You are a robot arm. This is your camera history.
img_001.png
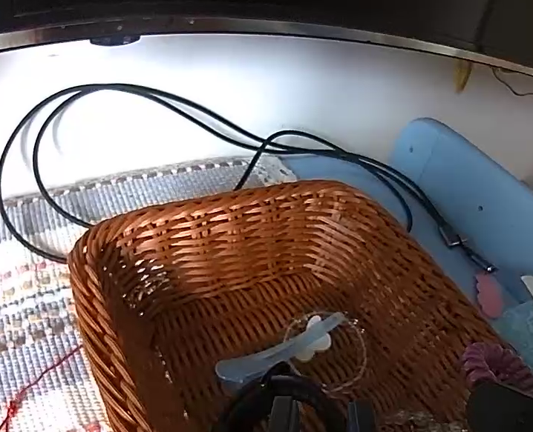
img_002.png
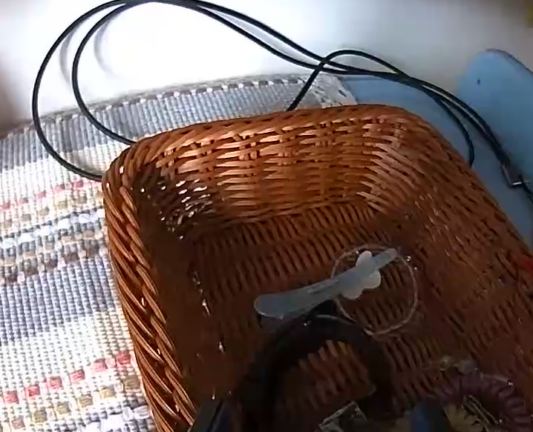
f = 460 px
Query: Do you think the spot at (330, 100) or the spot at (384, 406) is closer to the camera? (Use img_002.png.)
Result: spot at (384, 406)
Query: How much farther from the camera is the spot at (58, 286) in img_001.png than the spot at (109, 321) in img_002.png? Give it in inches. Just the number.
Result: 1.9
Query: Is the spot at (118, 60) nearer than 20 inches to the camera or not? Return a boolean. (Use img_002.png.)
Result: True
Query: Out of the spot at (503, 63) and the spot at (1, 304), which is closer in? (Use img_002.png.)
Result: spot at (1, 304)
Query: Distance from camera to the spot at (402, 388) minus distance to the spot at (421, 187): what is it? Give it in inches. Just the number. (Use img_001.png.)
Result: -7.8
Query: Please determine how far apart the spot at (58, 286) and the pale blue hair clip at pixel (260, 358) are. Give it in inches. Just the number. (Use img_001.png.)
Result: 5.7
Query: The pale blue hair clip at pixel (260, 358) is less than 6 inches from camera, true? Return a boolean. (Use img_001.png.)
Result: False
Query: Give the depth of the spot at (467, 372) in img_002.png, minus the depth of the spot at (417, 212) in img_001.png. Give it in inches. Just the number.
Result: -8.7
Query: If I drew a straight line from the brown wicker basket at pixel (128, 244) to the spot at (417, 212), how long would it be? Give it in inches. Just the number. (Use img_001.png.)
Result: 11.3
